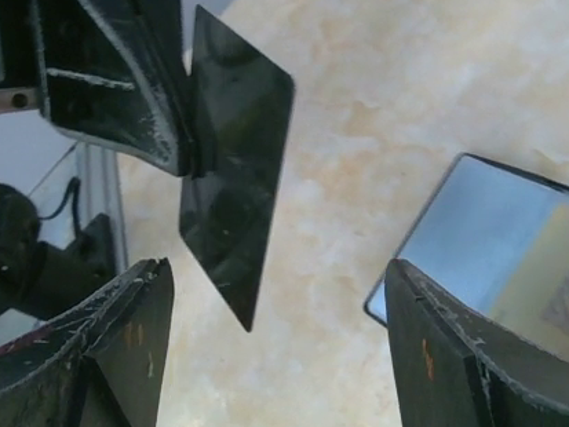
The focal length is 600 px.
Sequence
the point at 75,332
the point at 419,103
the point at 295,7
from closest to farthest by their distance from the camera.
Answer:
the point at 75,332, the point at 419,103, the point at 295,7

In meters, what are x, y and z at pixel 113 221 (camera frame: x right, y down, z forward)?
(-0.171, 0.007, 0.599)

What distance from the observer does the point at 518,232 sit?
277 mm

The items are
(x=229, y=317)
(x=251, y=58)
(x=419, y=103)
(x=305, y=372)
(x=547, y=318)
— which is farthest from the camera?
(x=229, y=317)

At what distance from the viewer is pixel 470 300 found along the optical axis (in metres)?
0.278

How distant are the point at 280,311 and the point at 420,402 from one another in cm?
26.8

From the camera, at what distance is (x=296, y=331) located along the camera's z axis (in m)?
0.361

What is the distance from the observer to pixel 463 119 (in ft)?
1.140

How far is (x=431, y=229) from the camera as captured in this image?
0.311 m

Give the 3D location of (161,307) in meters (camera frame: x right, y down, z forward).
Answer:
(-0.028, 0.022, 0.138)

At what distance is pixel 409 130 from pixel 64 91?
219 millimetres

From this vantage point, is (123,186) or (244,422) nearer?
(244,422)

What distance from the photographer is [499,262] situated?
0.277 metres

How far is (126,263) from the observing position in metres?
0.549

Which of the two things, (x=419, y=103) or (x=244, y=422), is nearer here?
(x=244, y=422)

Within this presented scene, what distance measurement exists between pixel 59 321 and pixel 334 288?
0.263 metres

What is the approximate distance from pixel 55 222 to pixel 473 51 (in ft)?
1.700

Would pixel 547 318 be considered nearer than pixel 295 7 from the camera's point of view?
Yes

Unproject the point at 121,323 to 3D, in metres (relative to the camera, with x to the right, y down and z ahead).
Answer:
(-0.028, 0.019, 0.105)

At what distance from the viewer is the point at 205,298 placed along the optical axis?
439 millimetres

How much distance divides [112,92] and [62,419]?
15.7cm

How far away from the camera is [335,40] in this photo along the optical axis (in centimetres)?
48.0
